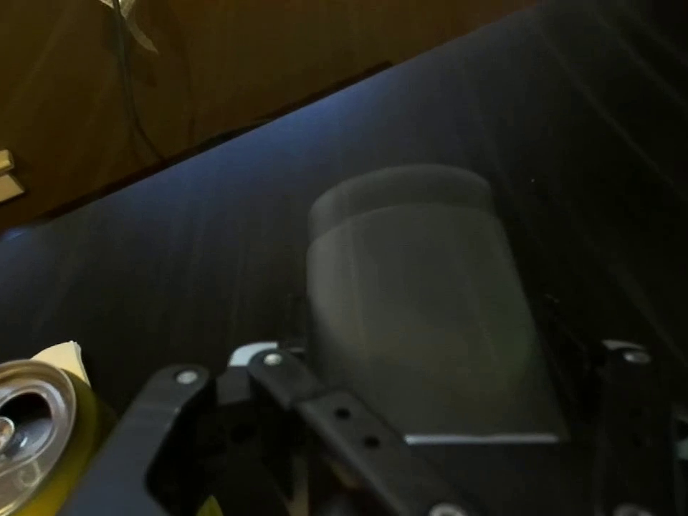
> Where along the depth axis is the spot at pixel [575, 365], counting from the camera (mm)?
135 mm.
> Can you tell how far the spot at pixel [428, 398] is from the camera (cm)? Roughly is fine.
12 cm.
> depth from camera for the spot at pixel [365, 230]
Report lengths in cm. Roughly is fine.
15 cm.
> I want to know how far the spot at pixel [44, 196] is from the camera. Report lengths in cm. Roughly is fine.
95 cm.
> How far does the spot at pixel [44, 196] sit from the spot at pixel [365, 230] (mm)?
987 mm.
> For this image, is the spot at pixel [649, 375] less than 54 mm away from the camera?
No.
